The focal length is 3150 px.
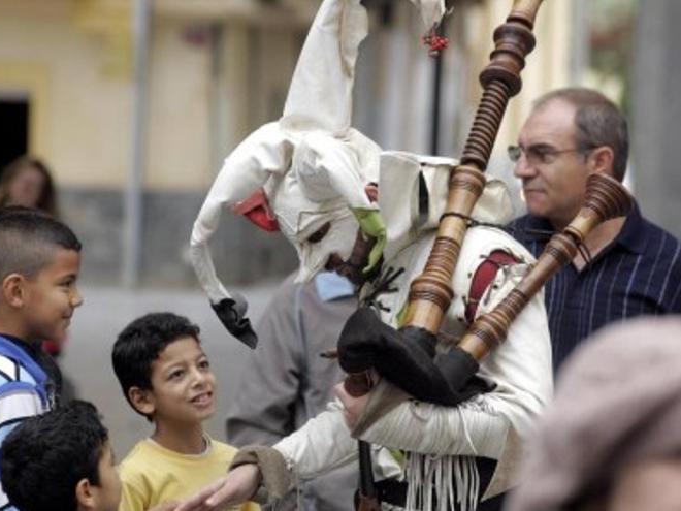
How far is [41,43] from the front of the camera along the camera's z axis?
107 feet

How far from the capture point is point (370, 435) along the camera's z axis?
5.52m

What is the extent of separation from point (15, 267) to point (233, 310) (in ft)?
1.96

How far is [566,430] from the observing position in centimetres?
336

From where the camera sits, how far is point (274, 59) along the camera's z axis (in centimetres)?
3490

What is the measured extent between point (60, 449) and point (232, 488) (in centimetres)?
33

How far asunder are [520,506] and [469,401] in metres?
2.21

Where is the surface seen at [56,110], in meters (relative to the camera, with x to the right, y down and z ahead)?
(-2.94, -1.50, 32.62)

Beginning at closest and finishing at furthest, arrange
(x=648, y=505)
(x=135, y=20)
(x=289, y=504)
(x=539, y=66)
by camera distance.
(x=648, y=505), (x=289, y=504), (x=135, y=20), (x=539, y=66)

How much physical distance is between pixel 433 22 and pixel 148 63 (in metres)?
26.4

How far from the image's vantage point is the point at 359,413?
18.2 ft

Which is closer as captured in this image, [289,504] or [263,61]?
[289,504]

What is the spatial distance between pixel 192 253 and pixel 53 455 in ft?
1.85

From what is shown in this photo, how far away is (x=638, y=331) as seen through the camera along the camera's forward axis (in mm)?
3412

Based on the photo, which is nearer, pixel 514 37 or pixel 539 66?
pixel 514 37

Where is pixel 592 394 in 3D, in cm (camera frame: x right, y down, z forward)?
(27, 15, 335)

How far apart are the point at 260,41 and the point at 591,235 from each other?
87.6ft

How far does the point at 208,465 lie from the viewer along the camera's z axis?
6.88 m

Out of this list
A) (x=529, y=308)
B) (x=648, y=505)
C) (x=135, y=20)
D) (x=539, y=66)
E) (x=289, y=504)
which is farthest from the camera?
(x=539, y=66)

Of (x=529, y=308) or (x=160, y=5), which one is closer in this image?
(x=529, y=308)

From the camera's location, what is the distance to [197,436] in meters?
6.91

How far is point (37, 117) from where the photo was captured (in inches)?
1286

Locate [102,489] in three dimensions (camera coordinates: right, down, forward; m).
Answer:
(-0.45, 0.45, 5.99)
